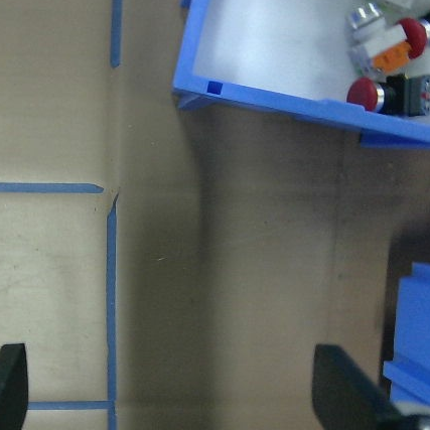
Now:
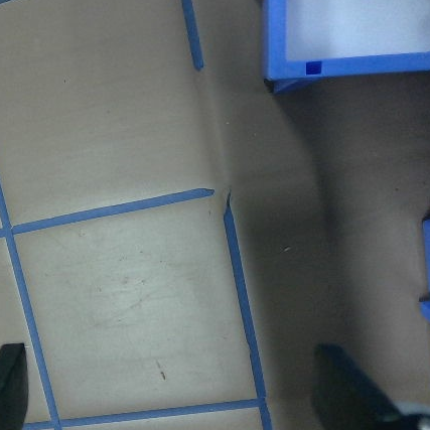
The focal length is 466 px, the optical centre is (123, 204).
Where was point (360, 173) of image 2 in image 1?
[238, 201]
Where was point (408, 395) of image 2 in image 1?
[241, 413]
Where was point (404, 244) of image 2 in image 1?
[263, 273]
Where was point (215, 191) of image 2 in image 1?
[104, 190]
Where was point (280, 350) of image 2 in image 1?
[135, 356]
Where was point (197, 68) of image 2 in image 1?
[113, 66]
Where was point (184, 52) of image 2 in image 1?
[103, 47]
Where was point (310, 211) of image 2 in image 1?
[189, 227]
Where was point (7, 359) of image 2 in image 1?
on the gripper
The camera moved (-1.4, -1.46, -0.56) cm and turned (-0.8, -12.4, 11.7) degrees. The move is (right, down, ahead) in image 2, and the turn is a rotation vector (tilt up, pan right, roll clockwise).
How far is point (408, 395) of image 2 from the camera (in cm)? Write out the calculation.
Same point in image 1: (241, 413)
Lens distortion: small
Without the rotation = (241, 413) rotated by (0.8, 12.4, -11.7) degrees = (399, 383)
Shift in y = 383 − 395 = -12 px
Pixels from centre = 383 − 204 = 179 px
Depth = (focal length × move down − pixels from centre × move ahead) ÷ shift = (466 × (-1.46) − 179 × (-0.56)) ÷ (-12) = (-680.36 − (-100.24)) ÷ (-12) = -580.12 ÷ (-12) = 48.3 cm
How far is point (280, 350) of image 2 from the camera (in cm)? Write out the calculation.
Same point in image 1: (135, 356)
Lens distortion: small
Without the rotation = (135, 356) rotated by (0.8, 12.4, -11.7) degrees = (269, 338)
Shift in y = 338 − 350 = -12 px
Pixels from centre = 338 − 204 = 134 px
Depth = (focal length × move down − pixels from centre × move ahead) ÷ shift = (466 × (-1.46) − 134 × (-0.56)) ÷ (-12) = (-680.36 − (-75.04)) ÷ (-12) = -605.32 ÷ (-12) = 50.4 cm
